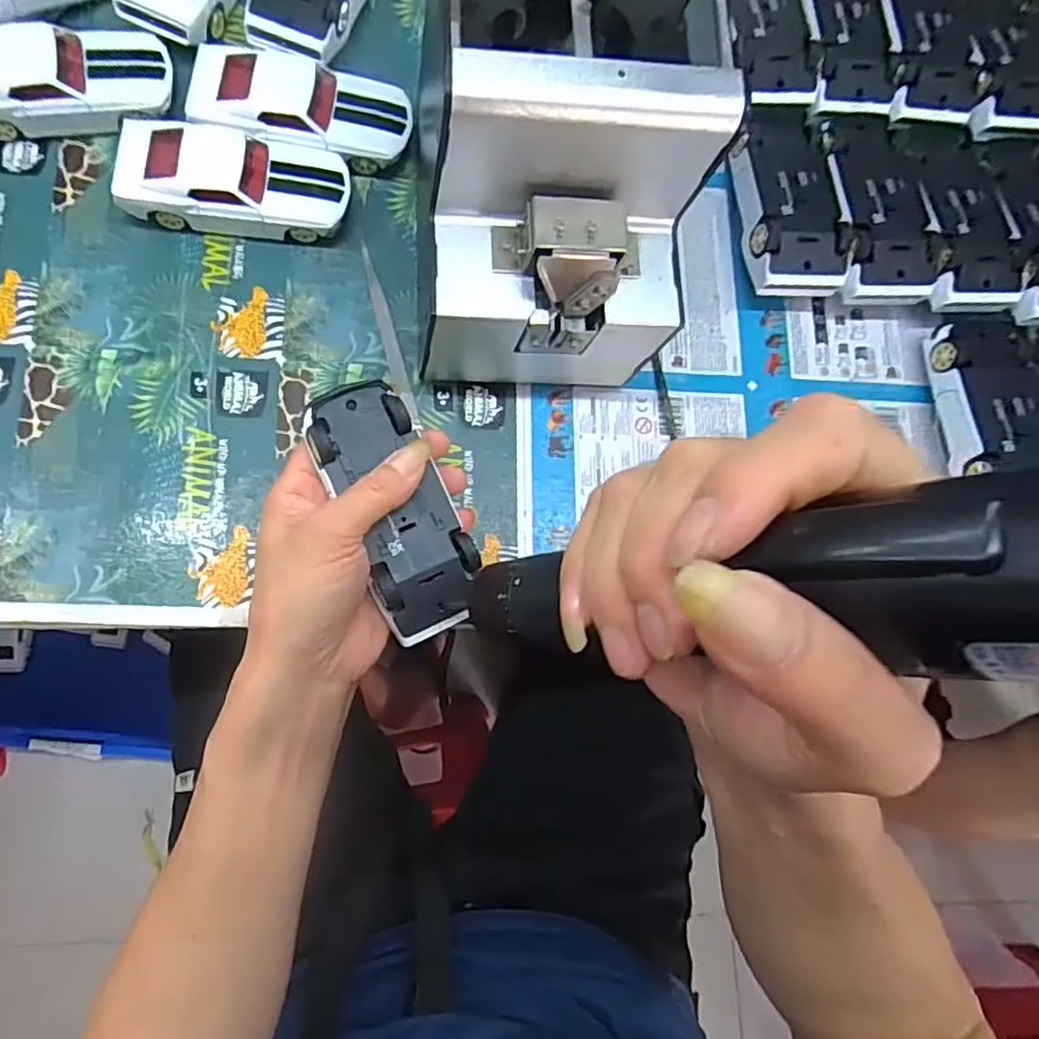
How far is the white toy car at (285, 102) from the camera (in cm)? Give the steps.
Endpoints: (192, 71), (409, 138)
Actual size ≈ 13.6 cm
Size in the image = √((409 − 192)² + (138 − 71)²) = 227 px
Focal length ≈ 630 px
Distance = focal length × actual size / size in the image = 630 × 13.6 / 227 = 37.7 cm
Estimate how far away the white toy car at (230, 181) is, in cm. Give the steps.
Endpoints: (113, 168), (350, 195)
Actual size ≈ 13.9 cm
Size in the image = √((350 − 113)² + (195 − 168)²) = 239 px
Distance = focal length × actual size / size in the image = 630 × 13.9 / 239 = 36.6 cm
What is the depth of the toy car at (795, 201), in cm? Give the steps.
Endpoints: (771, 109), (800, 296)
Actual size ≈ 11.9 cm
Size in the image = √((800 − 771)² + (296 − 109)²) = 189 px
Distance = focal length × actual size / size in the image = 630 × 11.9 / 189 = 39.7 cm
